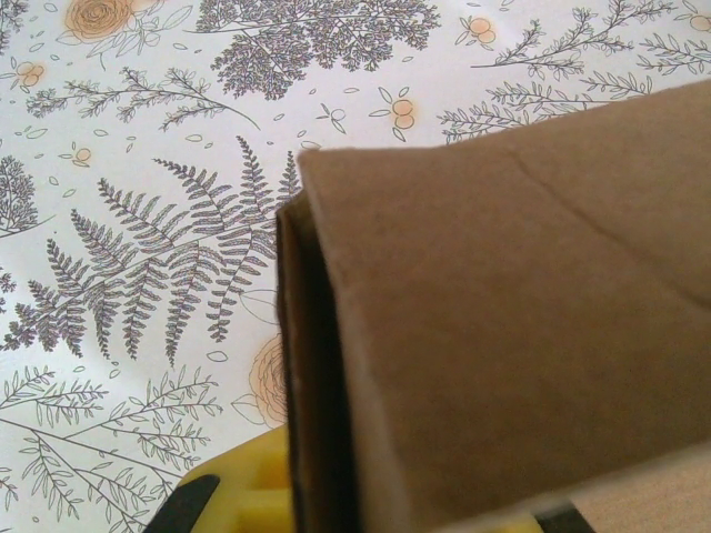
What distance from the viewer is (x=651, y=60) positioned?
0.206 m

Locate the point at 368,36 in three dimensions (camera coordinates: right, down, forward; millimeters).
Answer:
(5, -121, 224)

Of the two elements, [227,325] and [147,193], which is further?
[147,193]

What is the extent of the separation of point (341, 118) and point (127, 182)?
4.36 inches

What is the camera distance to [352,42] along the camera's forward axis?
22.4cm

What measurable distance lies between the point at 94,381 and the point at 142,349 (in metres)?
0.024

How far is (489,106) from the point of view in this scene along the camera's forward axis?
207 millimetres

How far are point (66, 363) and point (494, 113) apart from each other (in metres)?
0.227

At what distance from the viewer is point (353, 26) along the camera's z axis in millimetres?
227

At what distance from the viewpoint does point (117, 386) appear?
0.608 feet

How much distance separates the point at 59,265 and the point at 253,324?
3.99 inches

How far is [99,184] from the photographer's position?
21.4 cm

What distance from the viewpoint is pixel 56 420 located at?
0.603ft

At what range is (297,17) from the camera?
232mm

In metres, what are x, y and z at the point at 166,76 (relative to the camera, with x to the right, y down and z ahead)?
(-0.103, -0.102, 0.229)

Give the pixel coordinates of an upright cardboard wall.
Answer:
[500,333]

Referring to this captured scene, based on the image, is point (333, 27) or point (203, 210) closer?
point (203, 210)
